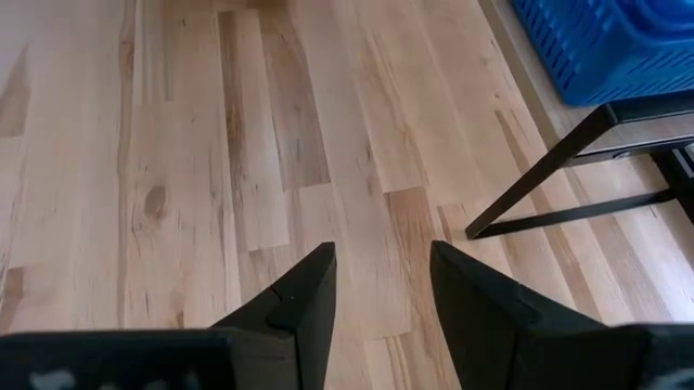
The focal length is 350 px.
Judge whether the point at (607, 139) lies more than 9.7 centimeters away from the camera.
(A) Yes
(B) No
(A) Yes
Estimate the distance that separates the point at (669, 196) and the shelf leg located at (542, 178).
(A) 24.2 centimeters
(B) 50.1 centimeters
(A) 24.2 centimeters
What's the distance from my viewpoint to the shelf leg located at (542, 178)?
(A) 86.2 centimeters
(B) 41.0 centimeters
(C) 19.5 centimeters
(C) 19.5 centimeters
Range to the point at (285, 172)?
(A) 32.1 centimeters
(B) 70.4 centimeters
(A) 32.1 centimeters
